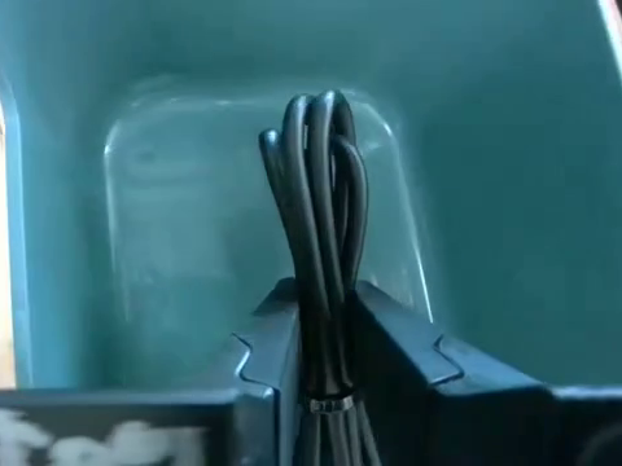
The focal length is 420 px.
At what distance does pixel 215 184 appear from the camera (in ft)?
0.480

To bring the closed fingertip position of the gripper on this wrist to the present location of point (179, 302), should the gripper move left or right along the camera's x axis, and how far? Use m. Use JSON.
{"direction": "left", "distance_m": 0.049}

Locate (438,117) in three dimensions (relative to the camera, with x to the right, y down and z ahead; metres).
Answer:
(0.048, -0.044, 0.162)

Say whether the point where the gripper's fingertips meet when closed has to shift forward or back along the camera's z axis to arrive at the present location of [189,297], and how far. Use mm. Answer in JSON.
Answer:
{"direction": "forward", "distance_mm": 27}

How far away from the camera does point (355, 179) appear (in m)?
0.101

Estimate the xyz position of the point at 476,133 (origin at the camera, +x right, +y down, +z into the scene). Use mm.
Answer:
(59, -35, 152)

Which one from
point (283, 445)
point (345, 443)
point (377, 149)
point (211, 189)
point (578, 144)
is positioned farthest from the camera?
point (377, 149)

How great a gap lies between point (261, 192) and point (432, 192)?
0.221 feet

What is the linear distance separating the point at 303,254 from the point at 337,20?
0.085 meters

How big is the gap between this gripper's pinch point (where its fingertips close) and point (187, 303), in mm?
54

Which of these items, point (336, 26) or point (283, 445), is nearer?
point (283, 445)

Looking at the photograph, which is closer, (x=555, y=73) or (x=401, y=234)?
(x=555, y=73)

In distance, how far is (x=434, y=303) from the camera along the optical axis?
16.3 cm

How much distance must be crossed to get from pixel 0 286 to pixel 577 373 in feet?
0.575

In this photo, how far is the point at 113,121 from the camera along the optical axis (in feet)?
0.447

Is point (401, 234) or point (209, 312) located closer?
point (209, 312)

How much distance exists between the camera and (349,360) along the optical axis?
0.096 meters

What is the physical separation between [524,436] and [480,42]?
12.8 centimetres

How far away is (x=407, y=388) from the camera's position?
0.073 metres

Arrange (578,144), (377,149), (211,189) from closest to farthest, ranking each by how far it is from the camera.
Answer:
(578,144)
(211,189)
(377,149)

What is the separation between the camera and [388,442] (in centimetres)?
8.5

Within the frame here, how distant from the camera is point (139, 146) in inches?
5.53

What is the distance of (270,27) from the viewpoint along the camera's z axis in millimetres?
135

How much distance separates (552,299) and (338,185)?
82 mm

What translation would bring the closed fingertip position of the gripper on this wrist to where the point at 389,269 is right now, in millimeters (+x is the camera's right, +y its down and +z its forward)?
(24, -4, 52)

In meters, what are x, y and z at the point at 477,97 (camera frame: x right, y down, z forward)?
(0.058, -0.047, 0.148)

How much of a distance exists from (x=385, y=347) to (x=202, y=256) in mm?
79
